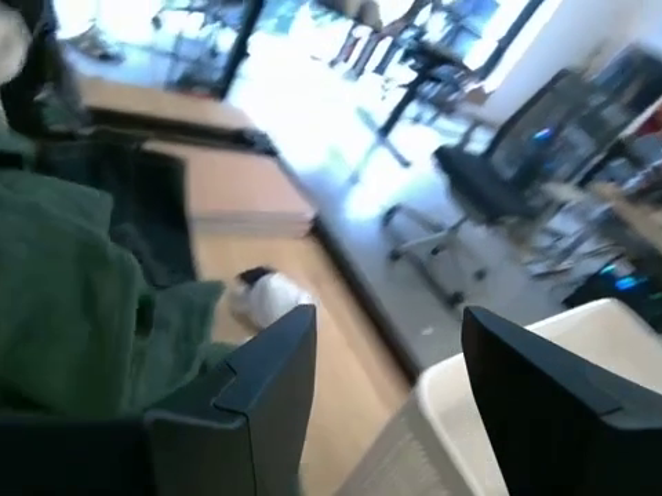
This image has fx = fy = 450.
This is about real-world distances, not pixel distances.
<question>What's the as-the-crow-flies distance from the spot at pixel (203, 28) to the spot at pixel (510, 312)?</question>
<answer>9 ft</answer>
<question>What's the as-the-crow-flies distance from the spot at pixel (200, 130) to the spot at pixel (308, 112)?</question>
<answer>9 ft</answer>
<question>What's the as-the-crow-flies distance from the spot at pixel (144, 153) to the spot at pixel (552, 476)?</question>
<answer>2 ft</answer>
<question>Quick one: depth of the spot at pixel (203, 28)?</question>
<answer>10 ft</answer>
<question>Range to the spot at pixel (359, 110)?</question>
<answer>12 ft</answer>
